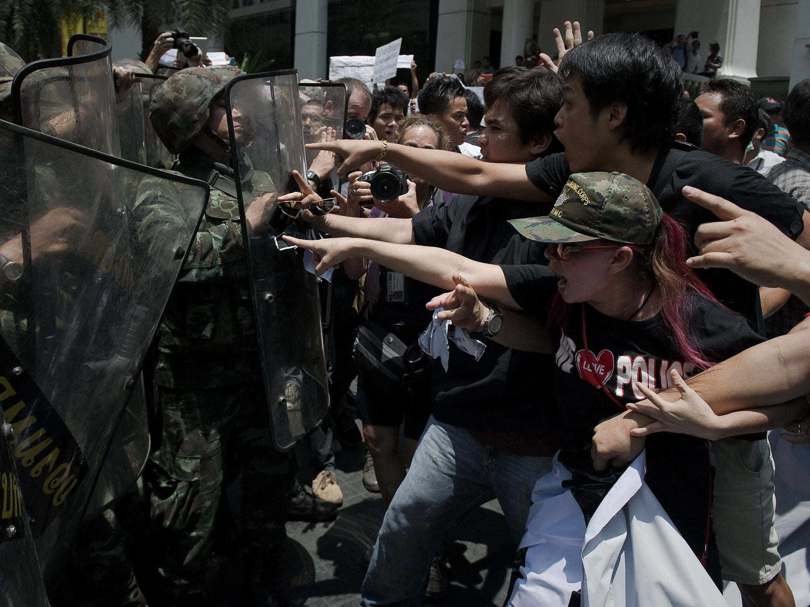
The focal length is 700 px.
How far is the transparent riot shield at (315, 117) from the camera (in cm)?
262.1
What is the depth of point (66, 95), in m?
1.668
